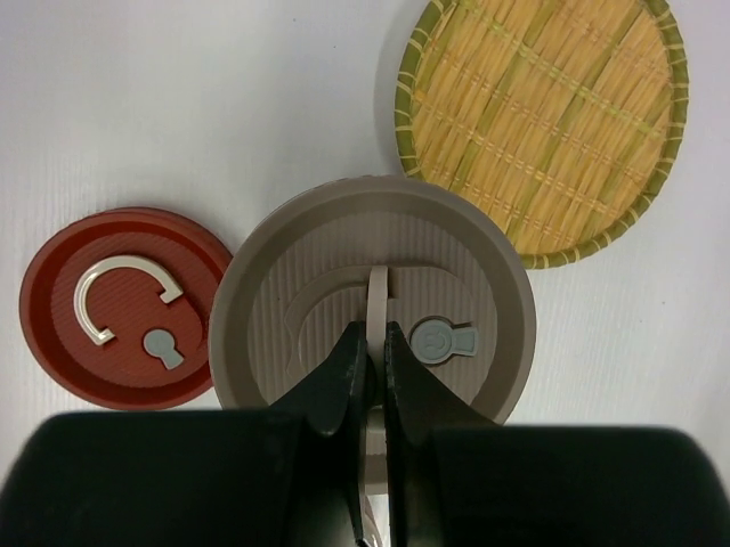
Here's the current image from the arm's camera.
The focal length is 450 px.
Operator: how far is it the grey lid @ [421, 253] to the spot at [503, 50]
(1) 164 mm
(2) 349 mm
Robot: (1) 164 mm
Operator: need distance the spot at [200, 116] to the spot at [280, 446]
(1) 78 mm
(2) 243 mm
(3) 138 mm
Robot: (2) 243 mm
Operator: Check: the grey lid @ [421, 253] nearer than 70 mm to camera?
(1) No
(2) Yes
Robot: (1) No
